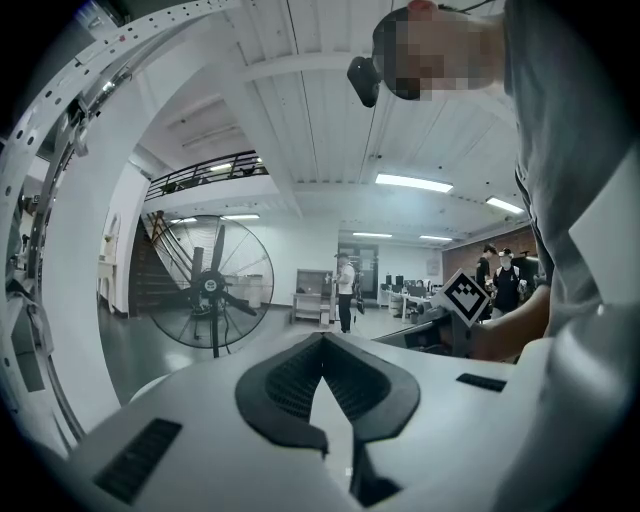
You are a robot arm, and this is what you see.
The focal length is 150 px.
Please determine whether the point at (216, 305) is closer to the camera than the point at (334, 169).
Options: No | Yes
Yes

Please determine whether the point at (183, 201) is closer to the camera than the point at (295, 127).
Options: Yes | No
No

Please determine whether the point at (335, 145) is closer to the camera than the point at (352, 379).
Options: Yes | No
No

